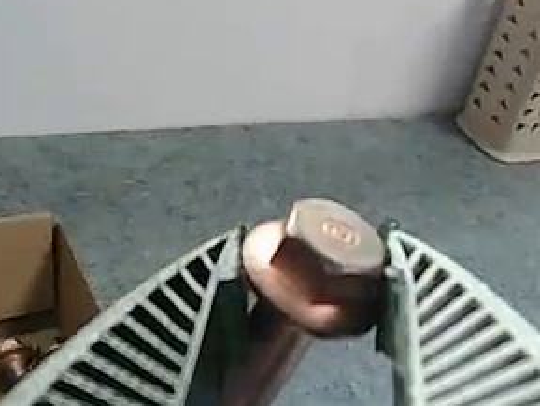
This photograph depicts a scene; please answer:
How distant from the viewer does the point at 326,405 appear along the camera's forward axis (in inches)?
17.32

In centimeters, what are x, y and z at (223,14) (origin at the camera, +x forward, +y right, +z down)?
(55.8, -3.1, -12.6)

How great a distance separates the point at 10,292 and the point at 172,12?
0.704ft

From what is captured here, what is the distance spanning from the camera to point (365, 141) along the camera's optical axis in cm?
65.9

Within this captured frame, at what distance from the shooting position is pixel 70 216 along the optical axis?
0.503m

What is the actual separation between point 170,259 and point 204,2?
0.560ft

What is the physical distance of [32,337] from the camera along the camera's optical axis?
422 mm

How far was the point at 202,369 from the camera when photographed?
0.104 metres

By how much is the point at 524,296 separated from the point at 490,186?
126 mm

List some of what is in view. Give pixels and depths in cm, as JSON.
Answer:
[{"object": "copper bolt", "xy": [277, 332], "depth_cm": 11.8}]

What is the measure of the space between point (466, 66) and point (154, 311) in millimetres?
628

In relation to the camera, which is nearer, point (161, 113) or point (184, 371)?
point (184, 371)

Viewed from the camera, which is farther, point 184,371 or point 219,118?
point 219,118

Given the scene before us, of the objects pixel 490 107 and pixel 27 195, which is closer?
pixel 27 195

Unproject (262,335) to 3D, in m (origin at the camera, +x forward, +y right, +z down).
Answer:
(0.120, -0.001, 0.018)

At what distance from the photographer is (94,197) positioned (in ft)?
1.706

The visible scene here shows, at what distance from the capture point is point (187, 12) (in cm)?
54.4

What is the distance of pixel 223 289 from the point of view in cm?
11.5
